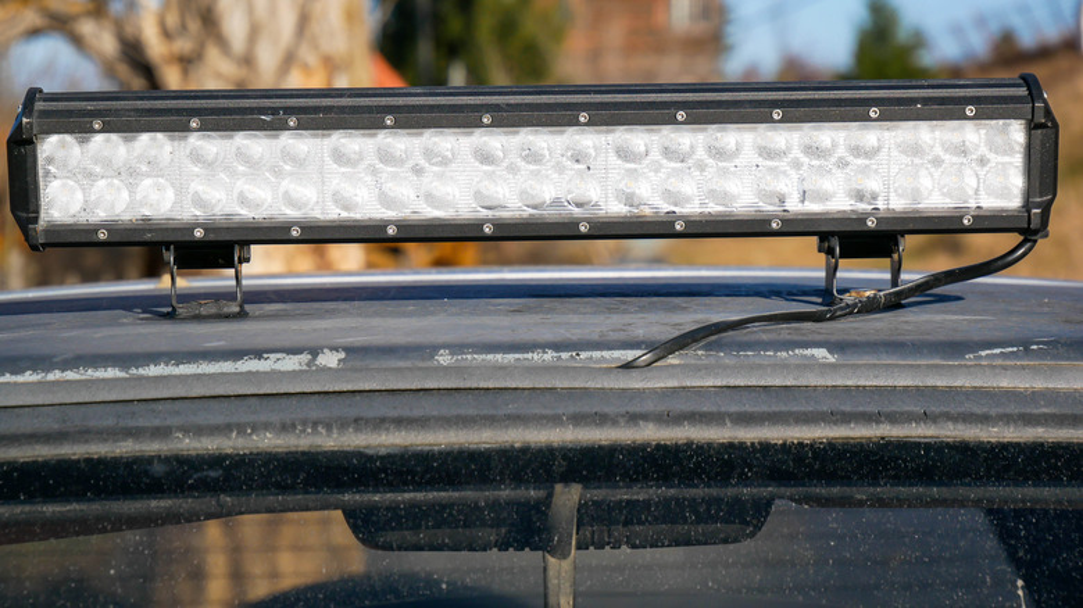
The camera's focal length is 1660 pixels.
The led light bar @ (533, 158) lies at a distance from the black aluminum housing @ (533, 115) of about 2.4cm.
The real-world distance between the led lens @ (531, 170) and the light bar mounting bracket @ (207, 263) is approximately 18.0cm.
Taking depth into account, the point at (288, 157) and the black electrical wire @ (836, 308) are 27.4cm apart.
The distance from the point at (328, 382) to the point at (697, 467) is 16.0cm.
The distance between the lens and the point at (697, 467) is 69.6cm.
